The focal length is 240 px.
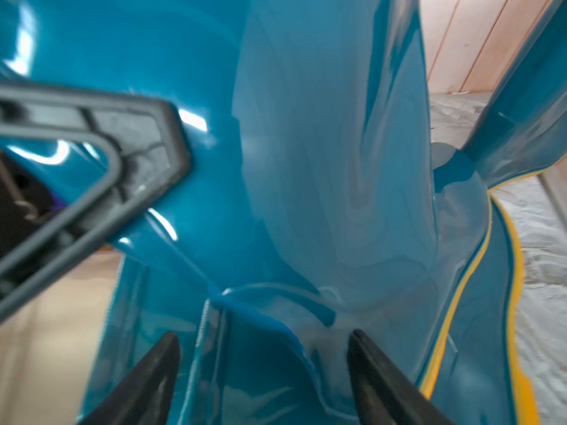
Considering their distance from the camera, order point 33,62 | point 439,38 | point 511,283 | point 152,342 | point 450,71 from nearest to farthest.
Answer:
point 33,62
point 152,342
point 511,283
point 439,38
point 450,71

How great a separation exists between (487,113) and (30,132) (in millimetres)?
327

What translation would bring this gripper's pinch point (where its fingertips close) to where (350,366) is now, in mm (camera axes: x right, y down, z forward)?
(33, 7, 1)

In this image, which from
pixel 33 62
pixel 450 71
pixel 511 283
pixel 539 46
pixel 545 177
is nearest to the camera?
pixel 33 62

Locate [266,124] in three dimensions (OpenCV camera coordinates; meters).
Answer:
(-0.005, -0.023, 0.067)

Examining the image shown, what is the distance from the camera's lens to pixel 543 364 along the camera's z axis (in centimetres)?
26.9

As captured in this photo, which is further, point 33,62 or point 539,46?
point 539,46

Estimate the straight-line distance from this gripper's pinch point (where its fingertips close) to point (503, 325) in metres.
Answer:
0.25

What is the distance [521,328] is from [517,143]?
18.9 cm

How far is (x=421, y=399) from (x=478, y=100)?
0.58 meters

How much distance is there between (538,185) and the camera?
37.2 cm

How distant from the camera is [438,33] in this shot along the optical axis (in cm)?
42.6

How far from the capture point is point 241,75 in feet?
0.20

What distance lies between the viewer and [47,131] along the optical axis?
0.161 feet

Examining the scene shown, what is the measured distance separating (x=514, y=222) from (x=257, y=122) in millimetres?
425

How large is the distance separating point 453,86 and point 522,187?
23.4 cm

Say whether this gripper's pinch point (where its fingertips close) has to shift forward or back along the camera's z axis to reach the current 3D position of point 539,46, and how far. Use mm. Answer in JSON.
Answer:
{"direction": "forward", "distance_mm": 91}

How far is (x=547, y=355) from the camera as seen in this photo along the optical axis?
0.27 m

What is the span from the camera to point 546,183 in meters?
0.38

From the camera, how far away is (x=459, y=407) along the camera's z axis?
19.8 cm

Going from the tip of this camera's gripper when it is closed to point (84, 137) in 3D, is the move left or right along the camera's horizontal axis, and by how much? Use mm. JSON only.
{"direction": "left", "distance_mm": 38}

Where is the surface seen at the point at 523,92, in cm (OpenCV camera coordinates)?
(19.8, -9.2, 21.2)

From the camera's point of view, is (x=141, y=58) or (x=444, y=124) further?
(x=444, y=124)

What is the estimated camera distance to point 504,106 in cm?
22.8

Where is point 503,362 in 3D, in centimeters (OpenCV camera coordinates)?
(18.6, 11.9, 21.9)

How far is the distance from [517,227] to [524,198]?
50mm

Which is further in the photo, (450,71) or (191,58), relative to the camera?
(450,71)
